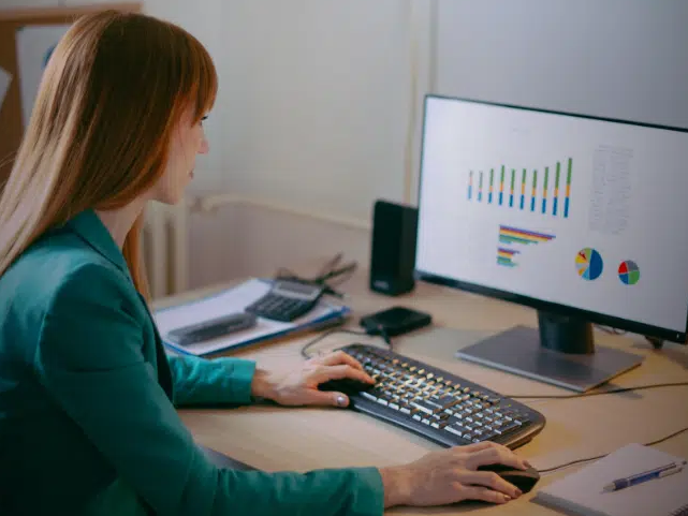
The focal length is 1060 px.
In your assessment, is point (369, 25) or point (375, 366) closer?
point (375, 366)

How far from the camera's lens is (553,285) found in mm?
1737

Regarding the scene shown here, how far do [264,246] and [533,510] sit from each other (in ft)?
4.86

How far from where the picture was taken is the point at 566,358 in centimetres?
178

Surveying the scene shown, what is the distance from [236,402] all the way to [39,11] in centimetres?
106

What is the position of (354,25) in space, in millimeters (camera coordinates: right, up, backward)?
(24, 519, -2351)

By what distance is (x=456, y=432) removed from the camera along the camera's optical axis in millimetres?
1462

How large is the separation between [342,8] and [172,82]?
1.18m

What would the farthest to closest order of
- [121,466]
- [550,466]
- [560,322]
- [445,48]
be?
[445,48] > [560,322] > [550,466] > [121,466]

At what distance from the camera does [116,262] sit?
129cm

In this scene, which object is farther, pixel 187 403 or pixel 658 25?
pixel 658 25

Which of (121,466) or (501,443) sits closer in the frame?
(121,466)

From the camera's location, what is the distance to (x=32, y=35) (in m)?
2.19

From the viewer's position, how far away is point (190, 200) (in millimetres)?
2643

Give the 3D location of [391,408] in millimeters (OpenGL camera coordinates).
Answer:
(69, -220, -1553)

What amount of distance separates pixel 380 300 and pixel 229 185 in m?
0.79

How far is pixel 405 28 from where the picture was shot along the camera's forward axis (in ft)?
7.40

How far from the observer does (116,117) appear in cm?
123

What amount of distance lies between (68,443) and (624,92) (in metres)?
1.24

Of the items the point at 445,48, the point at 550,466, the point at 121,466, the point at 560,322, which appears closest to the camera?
the point at 121,466

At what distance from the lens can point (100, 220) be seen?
1.29 metres

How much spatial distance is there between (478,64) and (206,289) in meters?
0.72

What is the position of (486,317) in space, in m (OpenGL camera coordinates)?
(0.27, -0.11, -2.01)
